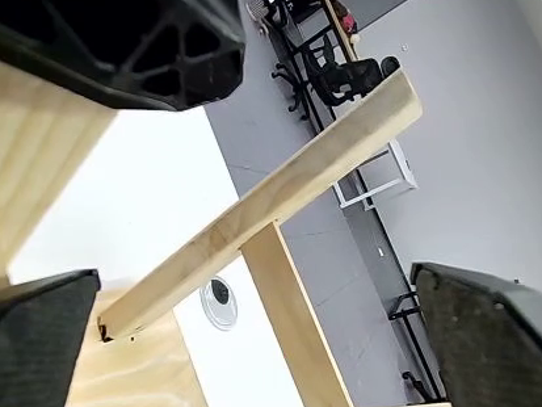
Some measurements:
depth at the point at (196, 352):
30.9 centimetres
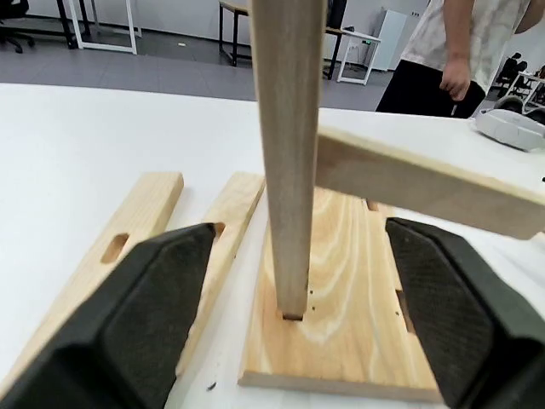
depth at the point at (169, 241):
7.2 centimetres
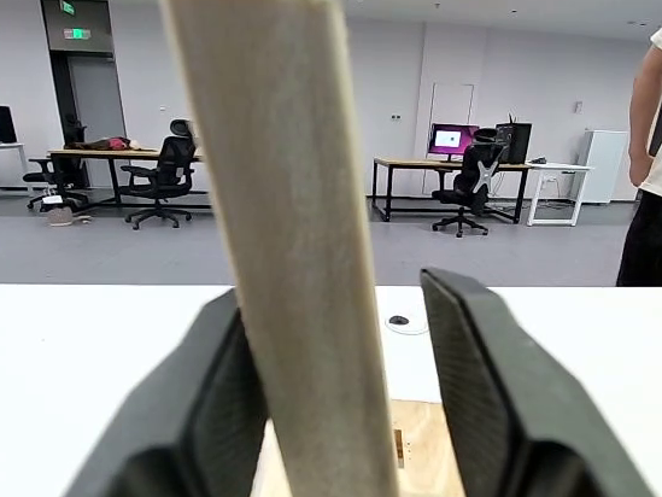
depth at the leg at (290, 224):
6.2 centimetres
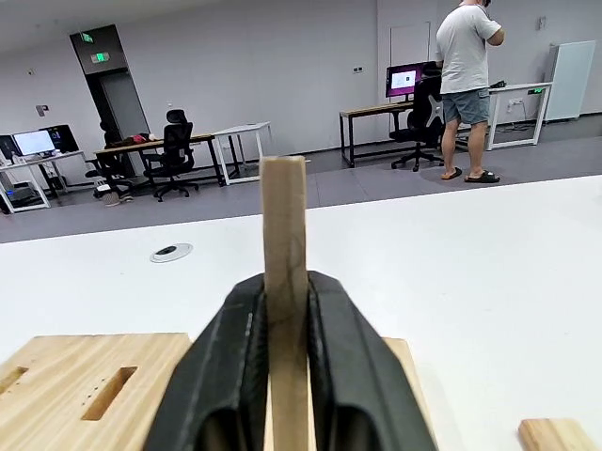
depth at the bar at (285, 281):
7.8 centimetres
